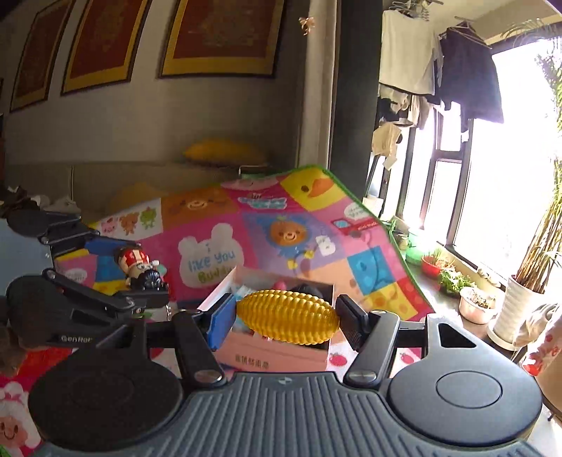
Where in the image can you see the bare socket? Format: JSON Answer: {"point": null}
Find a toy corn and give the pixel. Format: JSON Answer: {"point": [288, 316]}
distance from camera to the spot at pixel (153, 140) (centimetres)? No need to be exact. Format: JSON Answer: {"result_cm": 131}
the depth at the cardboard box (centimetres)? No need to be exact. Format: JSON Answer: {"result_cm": 32}
